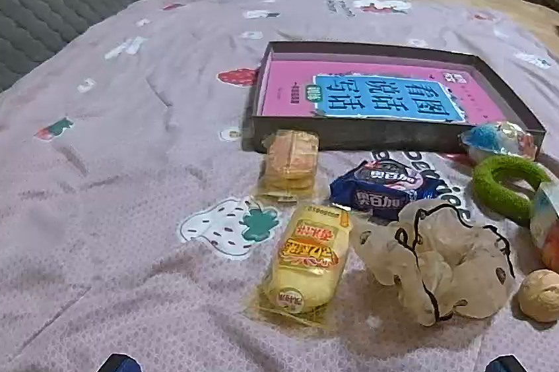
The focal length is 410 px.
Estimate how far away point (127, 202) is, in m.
0.295
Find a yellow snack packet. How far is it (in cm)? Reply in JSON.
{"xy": [306, 264], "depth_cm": 23.0}
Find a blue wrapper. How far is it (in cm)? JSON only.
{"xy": [385, 189], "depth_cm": 28.9}
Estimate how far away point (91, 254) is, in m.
0.249
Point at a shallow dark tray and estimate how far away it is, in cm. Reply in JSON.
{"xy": [513, 112], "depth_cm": 43.7}
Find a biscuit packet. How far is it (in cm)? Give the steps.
Position in the image: (290, 160)
Edges: (263, 163), (317, 169)
Apparent size = √((317 − 263)² + (169 − 163)²) = 54 px
Actual size ≈ 4.1 cm
Depth = focal length × actual size / apparent size = 410 × 4.1 / 54 = 31.1 cm
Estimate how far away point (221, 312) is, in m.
0.225
